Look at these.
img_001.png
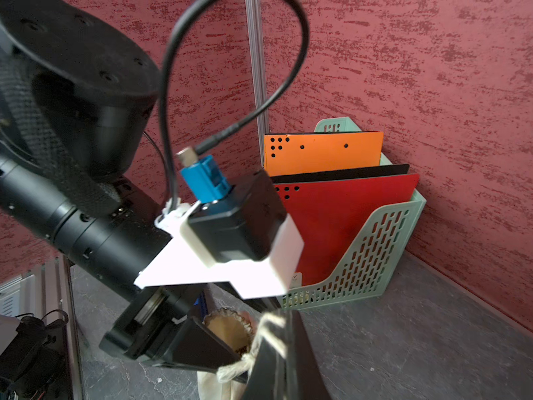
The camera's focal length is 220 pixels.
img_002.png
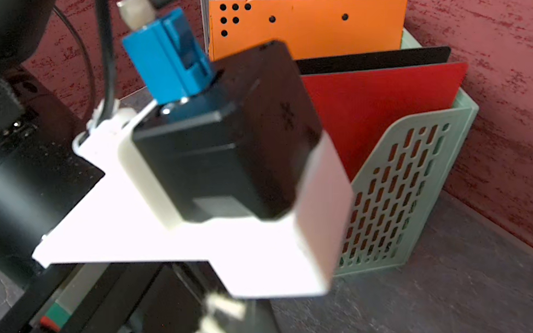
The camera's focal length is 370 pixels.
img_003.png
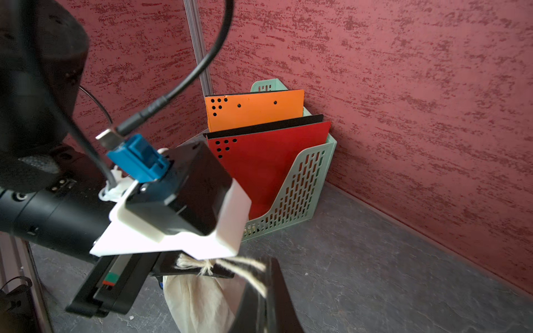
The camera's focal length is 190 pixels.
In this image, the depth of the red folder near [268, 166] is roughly 386 millimeters.
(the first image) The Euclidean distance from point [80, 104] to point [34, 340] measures 517 millimeters.
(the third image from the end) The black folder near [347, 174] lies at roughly 345 millimeters from the camera.
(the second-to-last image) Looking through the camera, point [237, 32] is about 431 millimeters away.
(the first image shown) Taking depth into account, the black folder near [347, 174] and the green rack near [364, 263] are 182 millimeters apart.
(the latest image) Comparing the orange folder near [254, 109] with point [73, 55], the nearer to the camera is point [73, 55].
